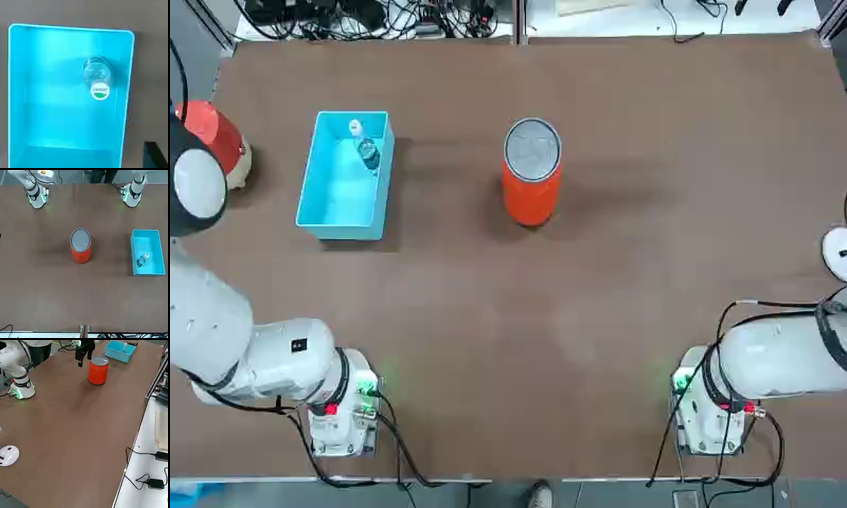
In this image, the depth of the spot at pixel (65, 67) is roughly 58.5 centimeters.
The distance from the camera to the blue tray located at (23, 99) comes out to 58.8 centimeters.
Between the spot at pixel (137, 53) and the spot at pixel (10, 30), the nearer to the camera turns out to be the spot at pixel (10, 30).
